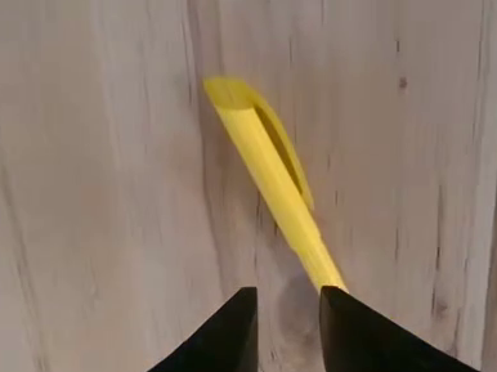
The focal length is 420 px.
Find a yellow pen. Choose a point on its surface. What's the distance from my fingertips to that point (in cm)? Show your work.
Where the fingertips would meet: pixel (294, 302), depth ≈ 10.9 cm
Yellow pen: pixel (272, 174), depth ≈ 13.3 cm
Forward = object depth - fingertip depth = 13.3 - 10.9 = 2.4 cm
Right of the fingertips ≈ -0.5 cm
Down from the fingertips ≈ -3.7 cm
Distance = √(forward² + right² + down²) = √(2.4² + (-0.5)² + (-3.7)²) = 4.4 cm
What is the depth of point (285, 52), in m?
0.135
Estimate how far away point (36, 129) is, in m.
0.153
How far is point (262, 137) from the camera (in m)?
0.130
